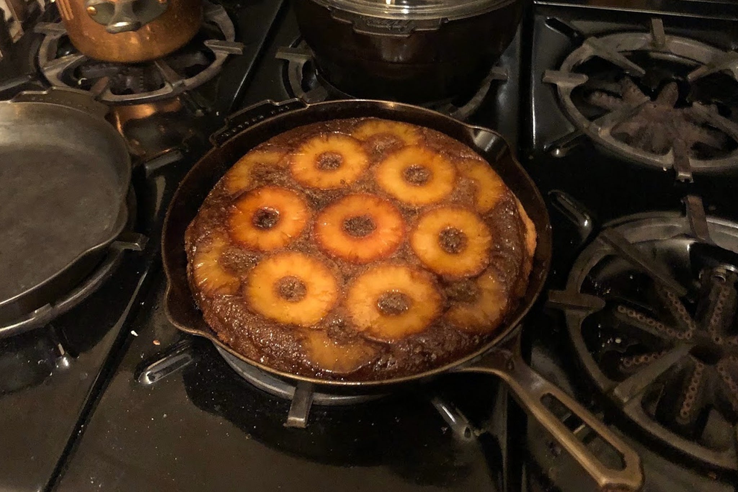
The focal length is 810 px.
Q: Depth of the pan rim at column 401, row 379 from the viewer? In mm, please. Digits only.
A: 583
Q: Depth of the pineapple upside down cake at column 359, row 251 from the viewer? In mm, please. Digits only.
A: 692
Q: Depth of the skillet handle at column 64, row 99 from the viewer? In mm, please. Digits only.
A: 788
